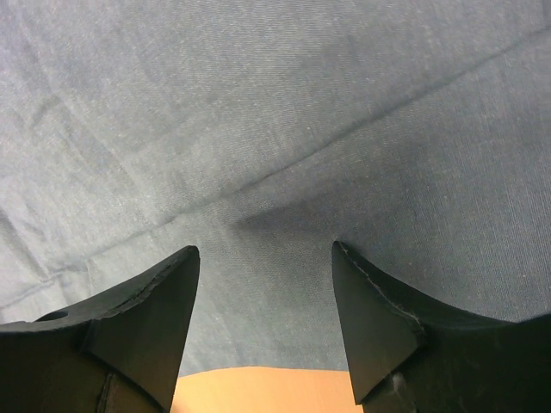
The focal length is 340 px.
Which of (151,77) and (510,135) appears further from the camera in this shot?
(151,77)

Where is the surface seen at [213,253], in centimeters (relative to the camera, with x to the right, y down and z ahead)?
(-3.2, 2.3, 17.4)

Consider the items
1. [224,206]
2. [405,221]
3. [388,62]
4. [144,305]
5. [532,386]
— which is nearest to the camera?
[532,386]

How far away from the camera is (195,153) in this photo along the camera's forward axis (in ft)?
0.496

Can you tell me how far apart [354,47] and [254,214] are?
7.9 cm

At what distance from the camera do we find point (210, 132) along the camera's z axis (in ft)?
0.473

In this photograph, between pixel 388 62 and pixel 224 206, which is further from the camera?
pixel 224 206

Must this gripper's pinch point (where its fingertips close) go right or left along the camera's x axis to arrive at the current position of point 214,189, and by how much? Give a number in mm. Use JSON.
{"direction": "left", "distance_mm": 23}

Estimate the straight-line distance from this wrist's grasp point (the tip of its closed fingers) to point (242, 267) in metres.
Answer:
0.027

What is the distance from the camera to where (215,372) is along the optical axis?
0.219 m

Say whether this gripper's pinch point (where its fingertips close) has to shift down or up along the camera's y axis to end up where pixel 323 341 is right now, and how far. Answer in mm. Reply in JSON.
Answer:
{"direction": "down", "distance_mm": 48}

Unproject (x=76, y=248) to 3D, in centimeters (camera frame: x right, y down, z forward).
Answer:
(-12.7, 2.5, 21.3)

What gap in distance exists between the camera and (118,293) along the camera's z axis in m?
0.091

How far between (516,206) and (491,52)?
51 mm

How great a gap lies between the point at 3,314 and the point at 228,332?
21.3 centimetres

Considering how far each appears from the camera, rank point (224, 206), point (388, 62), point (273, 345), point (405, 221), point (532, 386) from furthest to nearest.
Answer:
point (273, 345) > point (224, 206) > point (405, 221) > point (388, 62) > point (532, 386)

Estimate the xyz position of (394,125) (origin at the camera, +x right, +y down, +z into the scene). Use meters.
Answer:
(0.040, -0.029, 0.117)

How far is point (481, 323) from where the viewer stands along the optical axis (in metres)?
0.065

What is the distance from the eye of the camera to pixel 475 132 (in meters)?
0.108

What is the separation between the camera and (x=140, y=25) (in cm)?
13.5

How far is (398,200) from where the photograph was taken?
0.420 ft

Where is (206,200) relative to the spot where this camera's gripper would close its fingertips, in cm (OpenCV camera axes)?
(-2.8, -2.3, 1.2)

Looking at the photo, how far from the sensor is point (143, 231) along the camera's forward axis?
0.186m

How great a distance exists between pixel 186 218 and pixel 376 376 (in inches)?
4.62

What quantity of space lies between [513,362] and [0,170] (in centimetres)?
26.2

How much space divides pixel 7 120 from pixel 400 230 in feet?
0.693

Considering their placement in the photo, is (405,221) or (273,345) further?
(273,345)
